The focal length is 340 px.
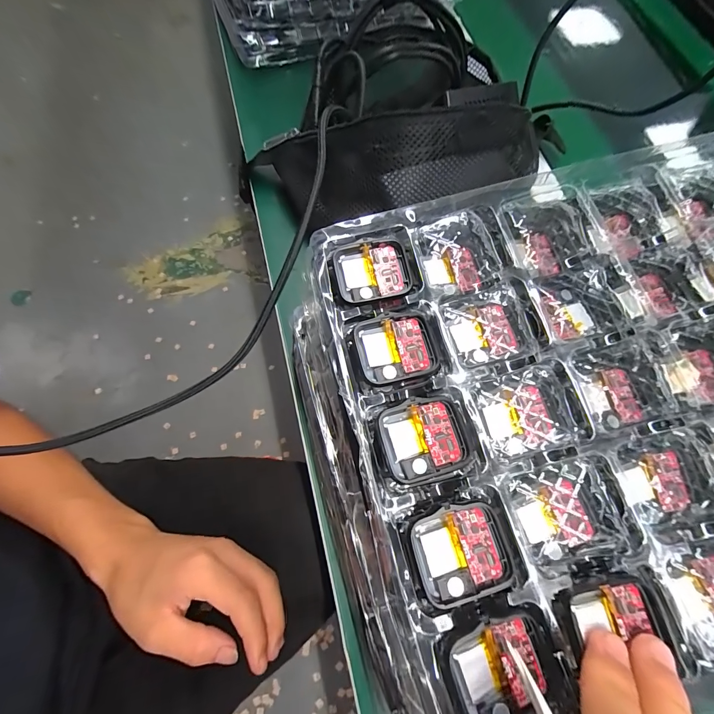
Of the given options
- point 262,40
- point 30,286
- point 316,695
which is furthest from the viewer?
point 30,286

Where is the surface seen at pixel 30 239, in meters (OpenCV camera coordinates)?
(-1.147, -0.414, 1.204)

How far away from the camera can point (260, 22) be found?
1.289 feet

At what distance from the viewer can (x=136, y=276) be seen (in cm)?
110.6

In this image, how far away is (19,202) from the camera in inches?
46.66

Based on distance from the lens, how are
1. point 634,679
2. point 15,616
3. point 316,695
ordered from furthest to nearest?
point 316,695
point 15,616
point 634,679

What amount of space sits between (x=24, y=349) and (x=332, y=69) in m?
1.216

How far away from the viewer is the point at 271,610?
25.1cm

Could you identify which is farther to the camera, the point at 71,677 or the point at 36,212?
the point at 36,212

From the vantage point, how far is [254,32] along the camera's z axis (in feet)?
1.322

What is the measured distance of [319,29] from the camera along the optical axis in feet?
1.363

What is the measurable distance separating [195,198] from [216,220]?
10.3 centimetres

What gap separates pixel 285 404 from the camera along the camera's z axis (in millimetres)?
1111

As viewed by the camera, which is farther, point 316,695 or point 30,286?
point 30,286

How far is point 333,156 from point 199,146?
49.56 inches

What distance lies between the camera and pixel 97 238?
4.063ft

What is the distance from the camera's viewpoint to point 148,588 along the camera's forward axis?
0.246 meters

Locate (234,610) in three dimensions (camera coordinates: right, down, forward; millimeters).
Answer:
(-85, 175, 237)

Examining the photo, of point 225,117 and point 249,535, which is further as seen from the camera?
point 225,117

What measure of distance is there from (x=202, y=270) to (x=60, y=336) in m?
0.454

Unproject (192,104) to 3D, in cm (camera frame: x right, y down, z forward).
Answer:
(-56.3, -86.7, 117.7)

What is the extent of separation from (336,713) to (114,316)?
3.963 ft

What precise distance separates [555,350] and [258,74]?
508 millimetres
